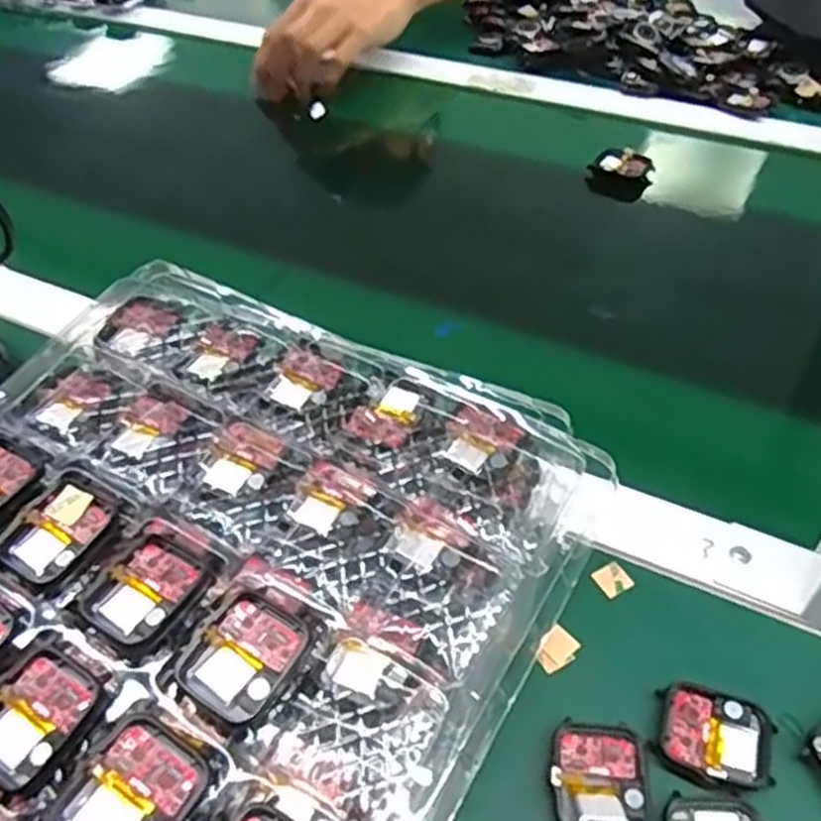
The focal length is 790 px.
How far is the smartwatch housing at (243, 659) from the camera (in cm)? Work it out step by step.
Opposite edges: (278, 609), (209, 711)
True size: about 4.5 cm
Apparent size = sqrt((278 - 209)^2 + (711 - 609)^2) = 123 px
Depth = focal length * true size / apparent size = 790 * 4.5 / 123 = 28.9 cm
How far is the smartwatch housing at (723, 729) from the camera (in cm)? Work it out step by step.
Opposite edges: (659, 731), (775, 731)
True size: about 4.9 cm
Apparent size = 775 - 659 = 116 px
Depth = focal length * true size / apparent size = 790 * 4.9 / 116 = 33.4 cm
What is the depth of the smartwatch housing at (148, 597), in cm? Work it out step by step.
Opposite edges: (200, 543), (108, 643)
True size: about 5.3 cm
Apparent size = sqrt((200 - 108)^2 + (643 - 543)^2) = 136 px
Depth = focal length * true size / apparent size = 790 * 5.3 / 136 = 30.8 cm
